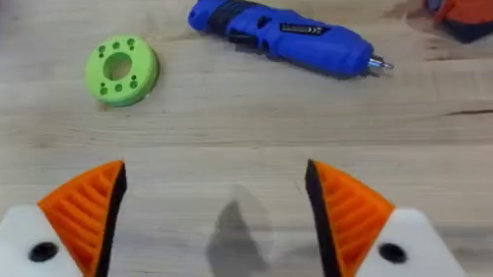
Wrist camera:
[request] wondering how long the blue screwdriver is
[a] 42.4 centimeters [b] 6.3 centimeters [c] 22.5 centimeters [d] 11.9 centimeters
[reply] [c] 22.5 centimeters
[request] Ignore everything else; how wide is the blue screwdriver?
[a] 8.0 centimeters [b] 4.7 centimeters
[reply] [b] 4.7 centimeters
[request] Could a parallel gripper set to 4 centimeters close around the lime-green disc?
[a] Yes [b] No
[reply] [b] No
[request] what is distance of the blue screwdriver to the camera
[a] 36.3 centimeters [b] 53.1 centimeters
[reply] [a] 36.3 centimeters
[request] How far are the lime-green disc at pixel <122, 63> and the blue screwdriver at pixel <321, 46> from each other?
[a] 46.5 centimeters [b] 23.9 centimeters
[reply] [b] 23.9 centimeters
